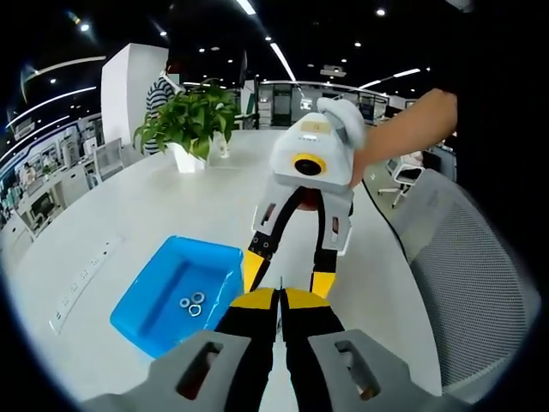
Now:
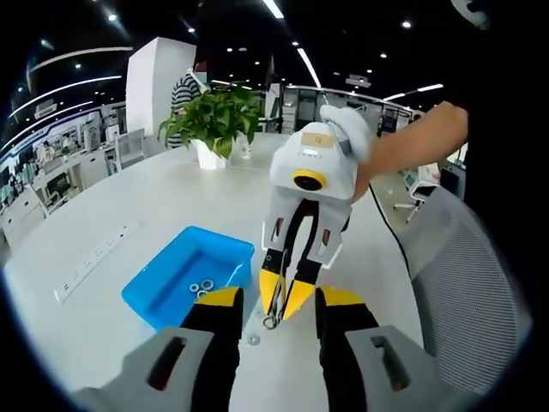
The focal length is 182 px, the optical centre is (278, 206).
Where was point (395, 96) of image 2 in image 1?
[370, 83]
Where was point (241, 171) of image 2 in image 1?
[221, 171]
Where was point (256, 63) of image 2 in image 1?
[229, 61]
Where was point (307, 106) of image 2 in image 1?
[282, 100]
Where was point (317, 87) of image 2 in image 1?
[292, 81]
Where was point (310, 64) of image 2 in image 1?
[283, 58]
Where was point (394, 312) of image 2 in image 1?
[397, 302]
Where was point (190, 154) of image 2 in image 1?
[168, 158]
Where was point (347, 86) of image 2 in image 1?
[322, 77]
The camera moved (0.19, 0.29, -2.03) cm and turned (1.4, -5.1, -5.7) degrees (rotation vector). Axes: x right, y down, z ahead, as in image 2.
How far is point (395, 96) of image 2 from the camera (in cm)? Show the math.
Same point in image 1: (370, 83)
Lens distortion: too large to triangulate
Depth by eye: about 422.4 cm
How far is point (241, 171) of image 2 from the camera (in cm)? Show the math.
Same point in image 1: (221, 171)
Lens distortion: small
Without the rotation = (221, 171) rotated by (-1.4, 5.1, 5.7) degrees = (242, 172)
Disparity in x = 242 - 241 = 1 px, too small to triangulate
Depth by eye: about 66.7 cm
